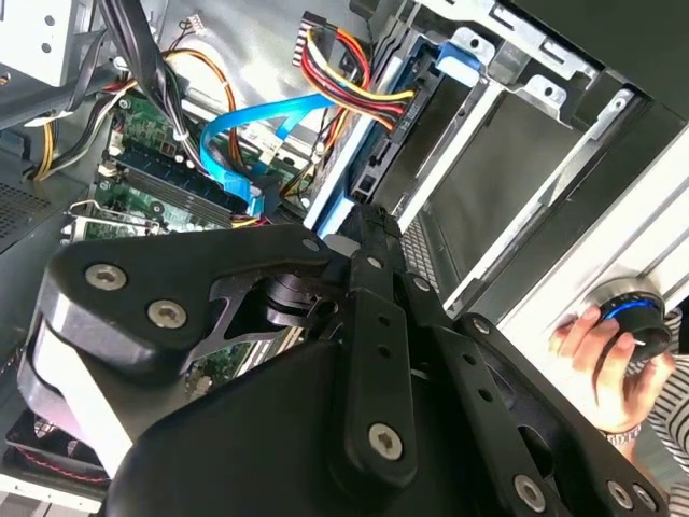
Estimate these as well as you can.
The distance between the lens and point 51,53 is 15.9 cm.
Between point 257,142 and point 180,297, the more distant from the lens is point 257,142.
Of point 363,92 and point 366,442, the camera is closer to point 366,442.
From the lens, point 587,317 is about 39.9 cm away.
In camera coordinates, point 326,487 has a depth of 6.0 cm.
